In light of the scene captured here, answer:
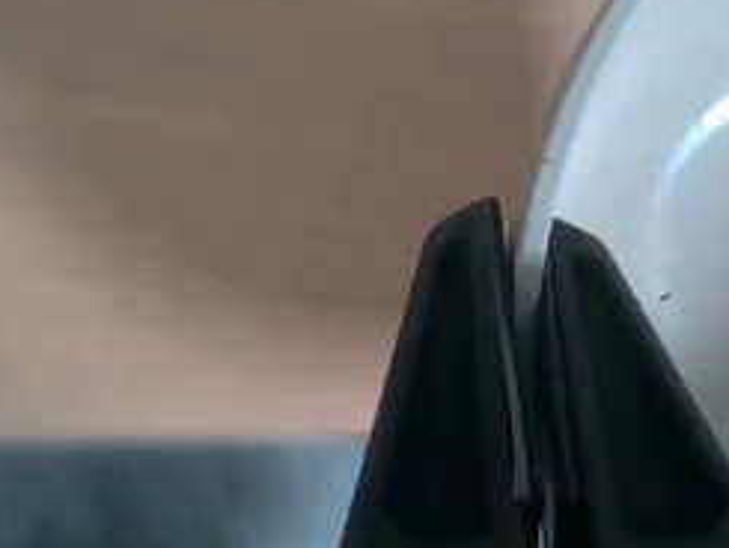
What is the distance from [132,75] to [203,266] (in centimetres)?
4.1

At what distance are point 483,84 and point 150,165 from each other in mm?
90

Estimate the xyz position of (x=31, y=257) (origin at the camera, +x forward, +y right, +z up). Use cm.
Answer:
(18.8, -6.2, 0.3)

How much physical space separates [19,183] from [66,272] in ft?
0.062

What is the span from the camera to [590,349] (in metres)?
0.091

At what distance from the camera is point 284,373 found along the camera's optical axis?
0.694ft

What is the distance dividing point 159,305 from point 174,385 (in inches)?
0.65

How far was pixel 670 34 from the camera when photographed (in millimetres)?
132

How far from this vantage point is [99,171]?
19.7 cm

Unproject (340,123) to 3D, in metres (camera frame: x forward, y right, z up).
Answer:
(0.225, -0.005, 0.035)

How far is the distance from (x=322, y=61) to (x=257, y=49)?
0.016 m

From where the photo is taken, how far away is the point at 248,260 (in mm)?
210

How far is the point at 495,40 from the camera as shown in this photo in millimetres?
250

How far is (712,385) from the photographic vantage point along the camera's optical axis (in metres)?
0.153

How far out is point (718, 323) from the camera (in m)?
0.152

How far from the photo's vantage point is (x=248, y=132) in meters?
0.213

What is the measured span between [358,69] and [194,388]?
0.083 metres

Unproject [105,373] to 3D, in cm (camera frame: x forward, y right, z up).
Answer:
(19.3, -5.0, -1.9)
